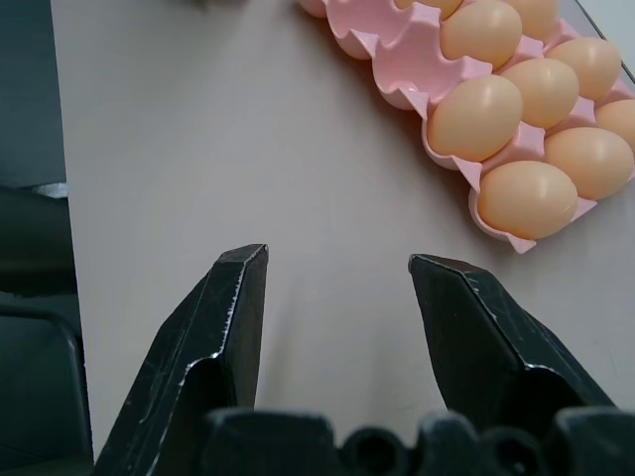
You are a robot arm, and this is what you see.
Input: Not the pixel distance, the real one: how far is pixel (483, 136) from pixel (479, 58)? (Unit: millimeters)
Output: Straight line: 56 millimeters.
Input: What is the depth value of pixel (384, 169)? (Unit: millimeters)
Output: 213 millimeters or so.
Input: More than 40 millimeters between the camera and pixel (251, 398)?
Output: yes
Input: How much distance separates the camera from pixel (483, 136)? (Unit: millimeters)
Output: Close to 187 millimeters.
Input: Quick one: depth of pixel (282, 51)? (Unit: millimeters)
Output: I'd estimate 238 millimeters.
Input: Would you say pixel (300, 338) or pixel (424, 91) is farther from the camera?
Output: I'd go with pixel (424, 91).
